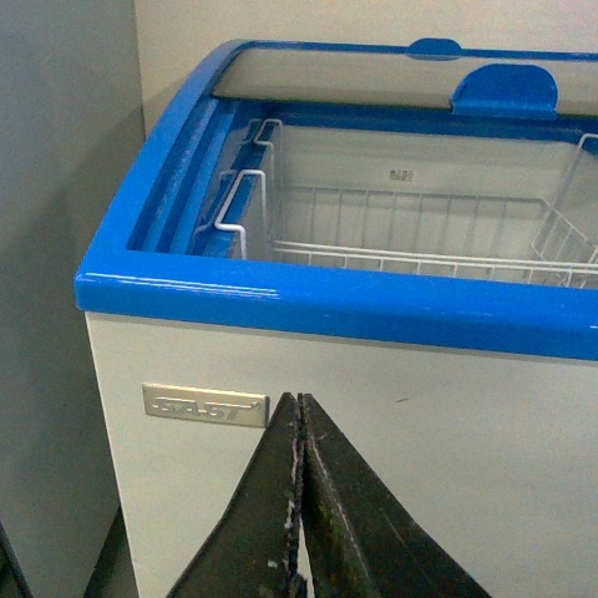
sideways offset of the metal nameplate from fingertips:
0.035 meters left
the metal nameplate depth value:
0.288 meters
